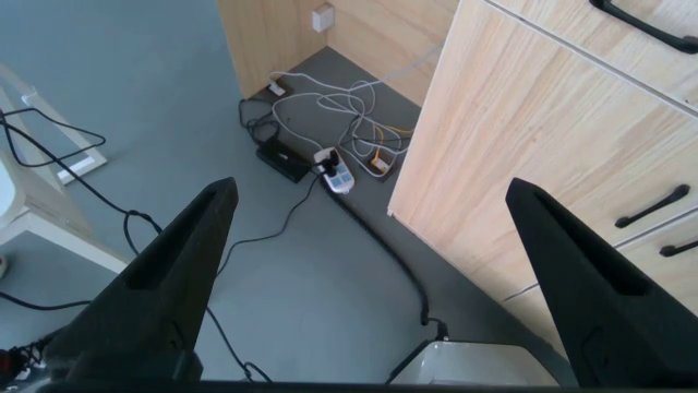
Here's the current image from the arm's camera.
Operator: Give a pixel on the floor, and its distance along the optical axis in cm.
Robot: x=164, y=109, 127 centimetres
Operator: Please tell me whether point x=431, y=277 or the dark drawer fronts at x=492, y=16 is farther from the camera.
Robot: Not in frame.
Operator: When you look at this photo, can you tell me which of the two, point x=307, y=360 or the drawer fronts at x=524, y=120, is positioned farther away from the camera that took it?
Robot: point x=307, y=360
